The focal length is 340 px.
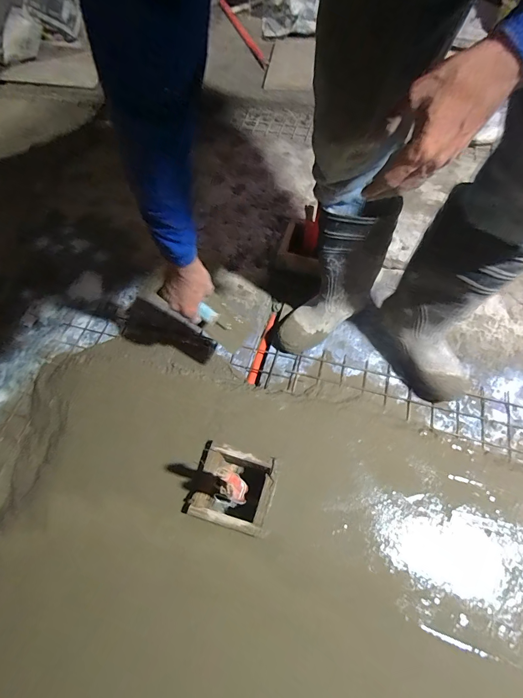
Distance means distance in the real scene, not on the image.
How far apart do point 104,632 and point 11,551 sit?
0.840ft

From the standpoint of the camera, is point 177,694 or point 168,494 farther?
point 168,494

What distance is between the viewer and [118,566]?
2.110ft

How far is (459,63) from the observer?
1.024ft

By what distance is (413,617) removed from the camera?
0.619 meters

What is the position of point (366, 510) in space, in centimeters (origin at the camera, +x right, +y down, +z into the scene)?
(21.3, 32.8, 69.5)

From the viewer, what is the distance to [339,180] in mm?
570

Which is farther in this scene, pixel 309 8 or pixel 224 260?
pixel 309 8

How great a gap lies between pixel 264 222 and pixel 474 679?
1.188 metres

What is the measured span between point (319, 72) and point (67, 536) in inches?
35.77

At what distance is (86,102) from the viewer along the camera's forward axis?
4.884 feet

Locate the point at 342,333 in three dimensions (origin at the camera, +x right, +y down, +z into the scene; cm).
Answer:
(22.1, -4.3, 92.7)

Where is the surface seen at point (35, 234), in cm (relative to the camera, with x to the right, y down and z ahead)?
(-78.5, -39.9, 118.9)

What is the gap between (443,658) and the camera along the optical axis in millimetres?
597

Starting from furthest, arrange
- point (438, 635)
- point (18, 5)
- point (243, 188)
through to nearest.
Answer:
1. point (18, 5)
2. point (243, 188)
3. point (438, 635)

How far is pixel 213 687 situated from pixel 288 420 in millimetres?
465

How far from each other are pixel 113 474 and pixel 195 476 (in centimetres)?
17.6

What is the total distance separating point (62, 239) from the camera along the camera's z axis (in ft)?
3.860

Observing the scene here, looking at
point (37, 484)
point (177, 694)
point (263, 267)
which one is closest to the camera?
point (177, 694)

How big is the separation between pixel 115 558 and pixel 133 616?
0.100m

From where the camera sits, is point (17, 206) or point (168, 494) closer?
point (168, 494)

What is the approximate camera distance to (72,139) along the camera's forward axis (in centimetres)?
142.5

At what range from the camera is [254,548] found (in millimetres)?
673
